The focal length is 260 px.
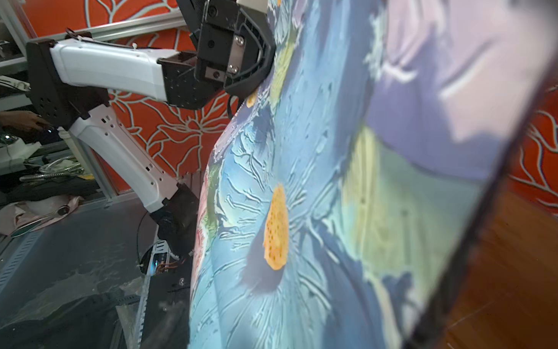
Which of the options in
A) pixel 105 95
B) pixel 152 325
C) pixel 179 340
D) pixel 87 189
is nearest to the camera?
pixel 179 340

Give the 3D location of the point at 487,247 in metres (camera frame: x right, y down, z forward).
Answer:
(0.408, 0.132, 0.524)

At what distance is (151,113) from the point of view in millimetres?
729

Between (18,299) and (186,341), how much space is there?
2.868ft

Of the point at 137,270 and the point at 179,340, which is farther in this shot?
the point at 137,270

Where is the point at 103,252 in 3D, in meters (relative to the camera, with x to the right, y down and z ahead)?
(-0.506, 0.208, 0.720)

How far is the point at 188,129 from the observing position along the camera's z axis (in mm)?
773

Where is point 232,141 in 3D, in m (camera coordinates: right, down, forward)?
(-0.040, -0.026, 0.216)

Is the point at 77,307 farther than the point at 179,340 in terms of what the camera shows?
Yes

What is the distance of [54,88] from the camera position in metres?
0.362

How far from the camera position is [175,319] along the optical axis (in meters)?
0.083

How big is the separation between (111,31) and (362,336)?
2.495 ft

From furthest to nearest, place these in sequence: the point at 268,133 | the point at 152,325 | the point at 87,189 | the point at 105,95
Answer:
the point at 87,189
the point at 152,325
the point at 105,95
the point at 268,133

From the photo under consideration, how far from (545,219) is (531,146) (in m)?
0.148

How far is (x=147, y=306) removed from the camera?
53.6 cm

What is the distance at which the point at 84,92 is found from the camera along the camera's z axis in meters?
0.390

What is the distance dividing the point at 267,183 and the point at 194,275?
0.251 feet

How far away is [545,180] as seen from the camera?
57.7cm

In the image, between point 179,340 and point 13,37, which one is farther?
point 13,37

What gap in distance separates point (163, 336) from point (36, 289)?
87.4 centimetres

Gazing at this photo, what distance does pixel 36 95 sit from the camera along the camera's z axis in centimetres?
37.6

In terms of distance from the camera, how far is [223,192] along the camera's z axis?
0.184 meters

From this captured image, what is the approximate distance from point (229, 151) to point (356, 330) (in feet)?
0.547
